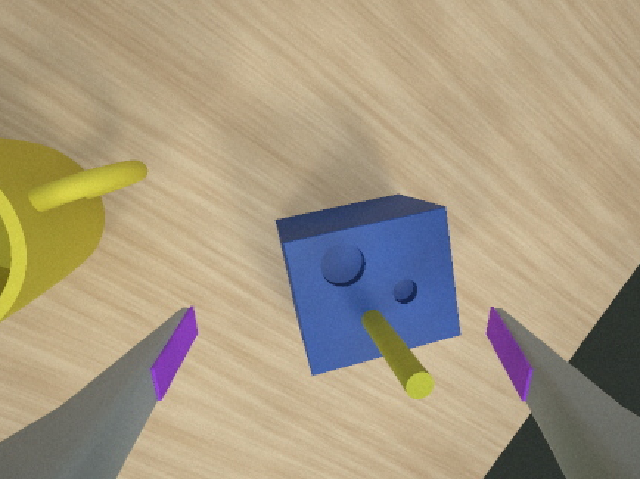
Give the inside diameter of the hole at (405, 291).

1.3 cm

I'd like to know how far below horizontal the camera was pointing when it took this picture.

75 degrees

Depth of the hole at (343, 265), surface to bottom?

0.7 cm

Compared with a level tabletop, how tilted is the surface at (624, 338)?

90 degrees

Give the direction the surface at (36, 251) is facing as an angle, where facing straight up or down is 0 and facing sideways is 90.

90 degrees

